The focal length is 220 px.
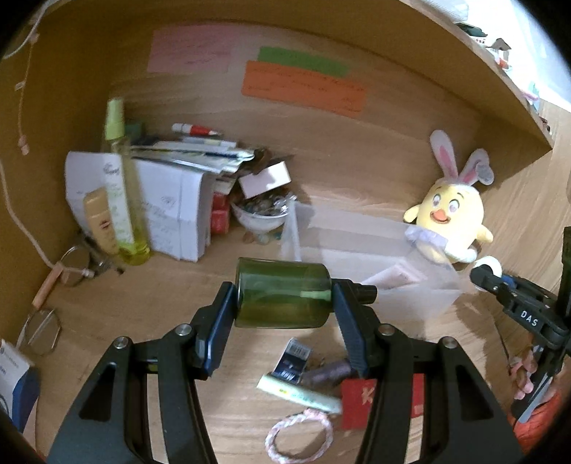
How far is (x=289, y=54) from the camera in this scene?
0.274m

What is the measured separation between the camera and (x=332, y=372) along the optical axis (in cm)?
18.5

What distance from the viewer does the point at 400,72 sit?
29.1 centimetres

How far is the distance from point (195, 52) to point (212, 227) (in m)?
0.295

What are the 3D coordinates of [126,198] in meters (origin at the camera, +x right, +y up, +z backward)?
(-0.185, 0.039, -0.210)

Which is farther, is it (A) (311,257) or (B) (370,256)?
(B) (370,256)

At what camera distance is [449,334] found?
0.257 meters

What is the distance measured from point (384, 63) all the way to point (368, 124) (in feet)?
0.416

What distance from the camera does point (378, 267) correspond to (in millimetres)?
364

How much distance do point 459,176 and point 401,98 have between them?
207mm

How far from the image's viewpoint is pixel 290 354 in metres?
0.210

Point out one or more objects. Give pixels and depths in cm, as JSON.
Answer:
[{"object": "wooden desk", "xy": [220, 395], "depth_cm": 16.4}, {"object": "dark green translucent bottle", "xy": [282, 297], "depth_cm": 10.8}]

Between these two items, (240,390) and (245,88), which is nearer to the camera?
(240,390)

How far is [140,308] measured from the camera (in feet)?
0.703

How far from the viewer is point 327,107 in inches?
13.17

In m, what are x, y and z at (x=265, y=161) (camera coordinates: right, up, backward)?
(-0.029, 0.103, -0.313)

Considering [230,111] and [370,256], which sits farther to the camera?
[370,256]

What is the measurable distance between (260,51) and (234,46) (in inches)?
1.72
